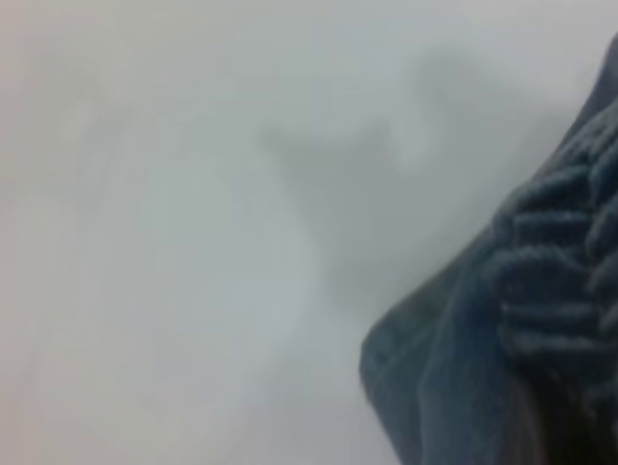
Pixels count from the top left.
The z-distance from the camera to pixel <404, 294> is 29.7 cm.
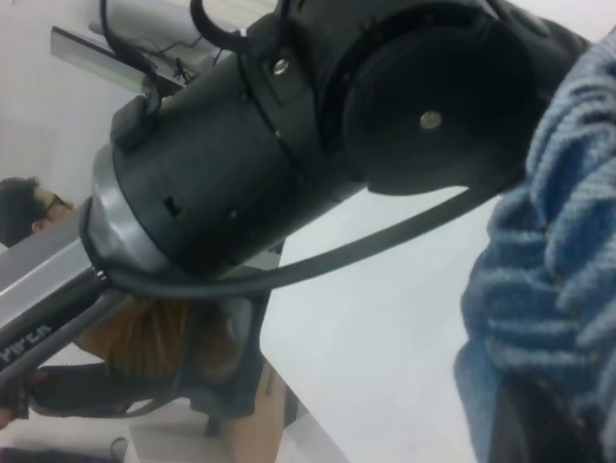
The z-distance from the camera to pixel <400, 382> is 61.3 cm.
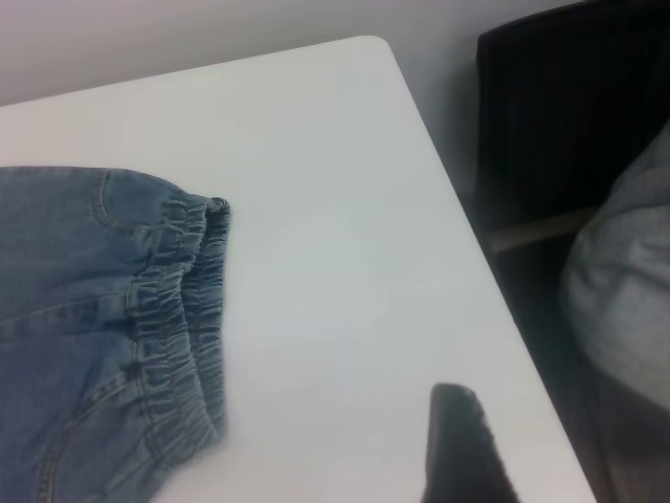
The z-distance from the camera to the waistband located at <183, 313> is 47.7 cm.
